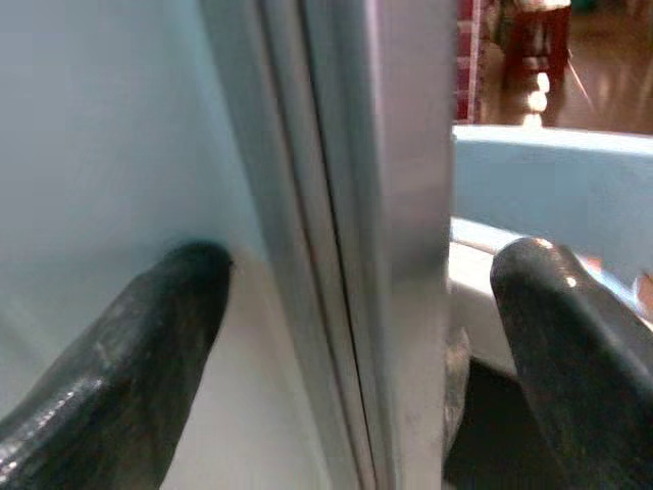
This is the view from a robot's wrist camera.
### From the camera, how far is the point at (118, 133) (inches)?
about 3.1 inches

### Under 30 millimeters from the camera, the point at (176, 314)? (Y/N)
N

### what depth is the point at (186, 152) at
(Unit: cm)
about 8.0 centimeters

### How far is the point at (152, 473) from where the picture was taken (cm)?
about 6.7 centimeters

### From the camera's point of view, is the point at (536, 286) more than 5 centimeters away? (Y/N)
Y

